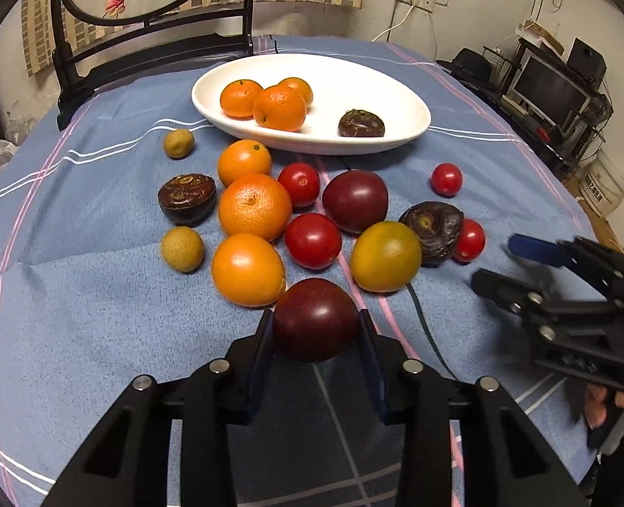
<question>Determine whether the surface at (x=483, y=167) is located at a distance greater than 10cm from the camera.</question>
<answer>Yes</answer>
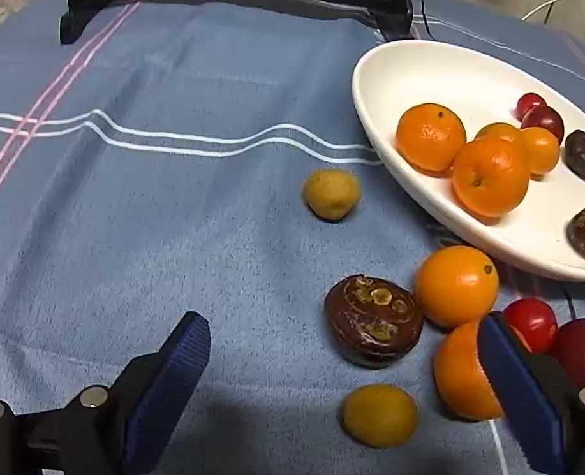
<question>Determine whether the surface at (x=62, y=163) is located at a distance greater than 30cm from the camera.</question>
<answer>No</answer>
